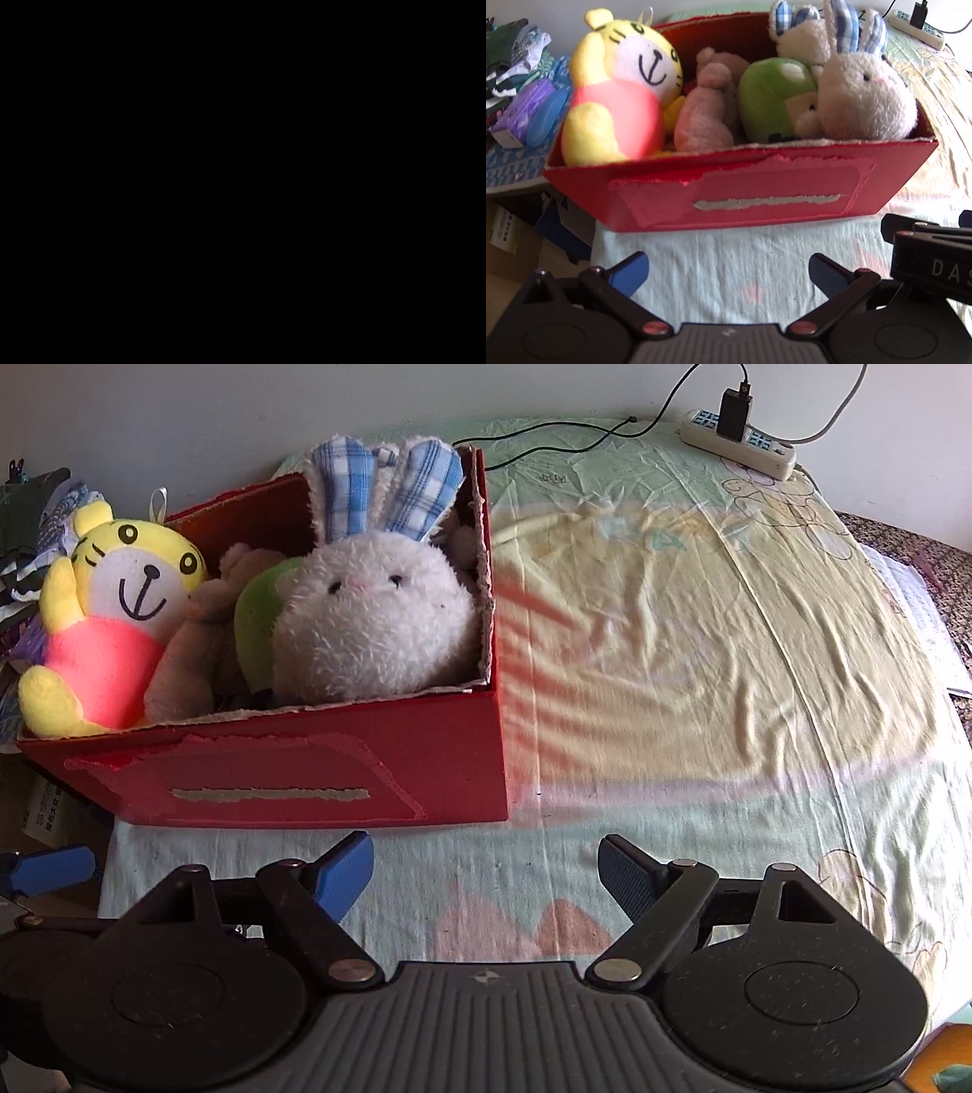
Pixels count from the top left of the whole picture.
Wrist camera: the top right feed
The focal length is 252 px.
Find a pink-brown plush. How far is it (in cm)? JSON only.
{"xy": [706, 111], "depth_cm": 18.4}
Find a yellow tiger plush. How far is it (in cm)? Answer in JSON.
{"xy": [621, 87], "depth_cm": 17.2}
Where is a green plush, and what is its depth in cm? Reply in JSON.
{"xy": [773, 93], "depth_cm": 18.2}
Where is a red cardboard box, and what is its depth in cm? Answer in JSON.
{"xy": [740, 192], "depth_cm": 17.9}
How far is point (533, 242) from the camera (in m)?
1.01
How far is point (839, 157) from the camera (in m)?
0.14
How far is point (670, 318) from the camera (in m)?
0.21
